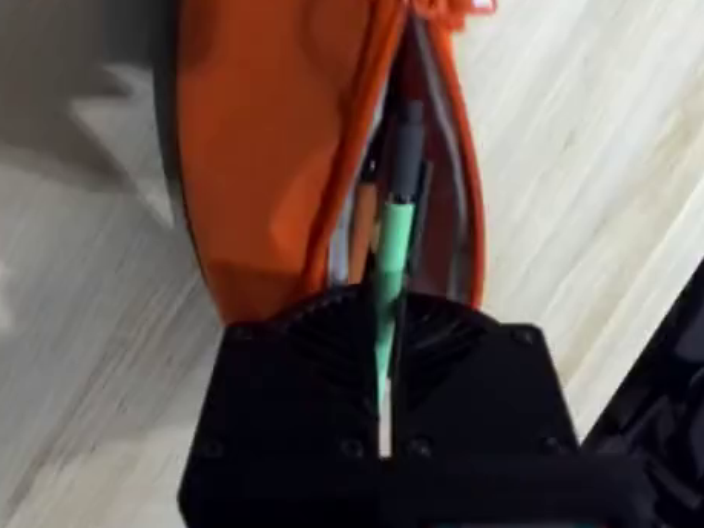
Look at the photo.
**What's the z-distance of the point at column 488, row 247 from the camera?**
0.357m.

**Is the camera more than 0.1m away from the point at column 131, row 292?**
Yes.

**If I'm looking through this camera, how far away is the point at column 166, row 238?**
0.248m.

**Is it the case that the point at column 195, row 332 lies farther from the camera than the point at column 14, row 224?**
Yes.

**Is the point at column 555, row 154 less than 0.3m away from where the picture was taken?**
No.

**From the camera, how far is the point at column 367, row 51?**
0.177m.

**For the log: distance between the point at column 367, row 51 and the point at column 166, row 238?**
0.124m.

